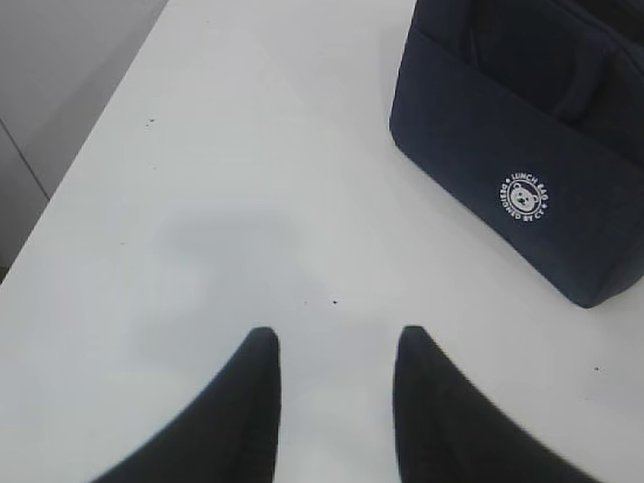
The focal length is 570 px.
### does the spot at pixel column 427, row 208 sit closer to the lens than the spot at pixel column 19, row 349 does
nope

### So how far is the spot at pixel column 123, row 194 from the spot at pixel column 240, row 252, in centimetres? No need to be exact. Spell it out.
eleven centimetres

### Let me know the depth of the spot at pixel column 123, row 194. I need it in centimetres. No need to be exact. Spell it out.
forty-four centimetres

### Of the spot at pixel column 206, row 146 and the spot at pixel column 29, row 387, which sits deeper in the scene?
the spot at pixel column 206, row 146

